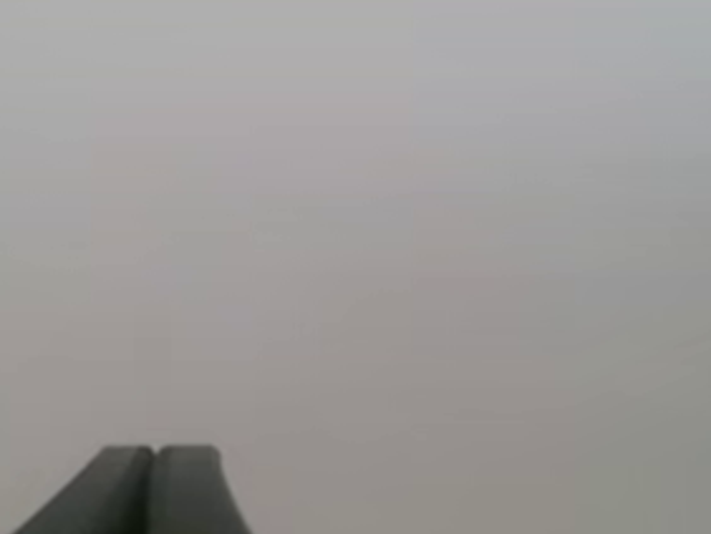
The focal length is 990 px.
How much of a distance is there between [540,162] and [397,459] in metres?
0.129

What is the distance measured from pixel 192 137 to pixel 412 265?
96 millimetres

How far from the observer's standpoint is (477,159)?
369mm

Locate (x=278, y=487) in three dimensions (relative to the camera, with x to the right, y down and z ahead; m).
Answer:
(-0.031, 0.088, 0.393)

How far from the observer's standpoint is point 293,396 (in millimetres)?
384

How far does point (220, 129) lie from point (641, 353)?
0.186 m

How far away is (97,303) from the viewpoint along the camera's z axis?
365 mm

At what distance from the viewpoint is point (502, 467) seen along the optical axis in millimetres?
401

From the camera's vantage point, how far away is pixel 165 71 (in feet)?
1.135

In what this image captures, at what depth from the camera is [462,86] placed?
361 mm

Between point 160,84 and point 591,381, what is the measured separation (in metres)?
0.203

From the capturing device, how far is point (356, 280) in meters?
0.375

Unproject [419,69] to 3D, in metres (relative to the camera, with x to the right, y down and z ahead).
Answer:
(0.023, -0.072, 0.358)

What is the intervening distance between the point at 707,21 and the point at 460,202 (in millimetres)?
110

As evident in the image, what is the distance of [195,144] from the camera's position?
354 millimetres

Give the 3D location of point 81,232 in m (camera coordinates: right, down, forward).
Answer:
(-0.102, -0.013, 0.357)

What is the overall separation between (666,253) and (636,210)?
21mm

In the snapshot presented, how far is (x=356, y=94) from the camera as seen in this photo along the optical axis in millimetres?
357
